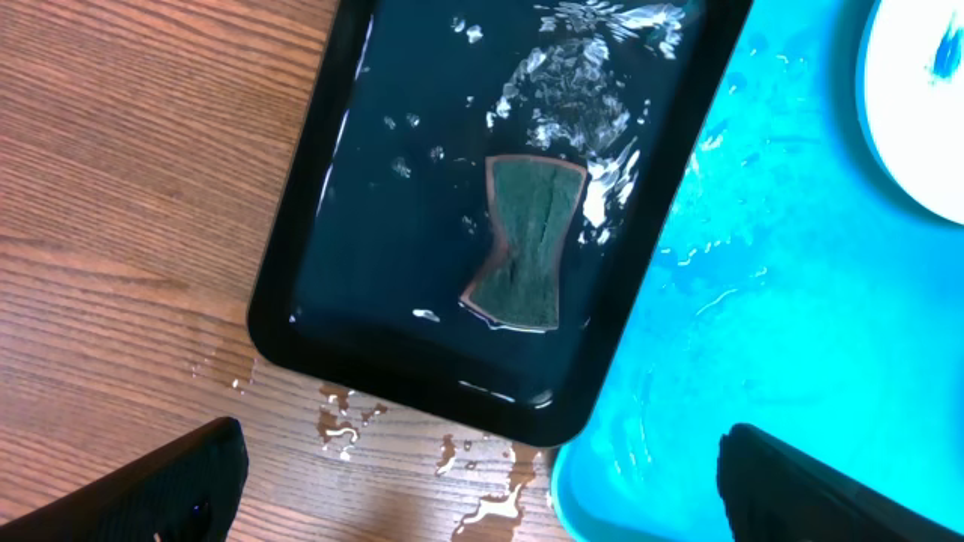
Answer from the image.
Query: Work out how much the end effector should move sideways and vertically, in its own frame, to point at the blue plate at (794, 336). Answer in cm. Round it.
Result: Right by 19 centimeters, then down by 9 centimeters
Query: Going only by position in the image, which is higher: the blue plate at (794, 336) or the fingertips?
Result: The blue plate at (794, 336)
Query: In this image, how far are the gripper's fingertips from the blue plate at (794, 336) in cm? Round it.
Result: 28 centimeters
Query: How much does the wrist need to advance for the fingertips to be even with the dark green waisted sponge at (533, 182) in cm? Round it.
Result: 18 centimeters
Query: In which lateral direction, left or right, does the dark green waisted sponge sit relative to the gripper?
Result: Right
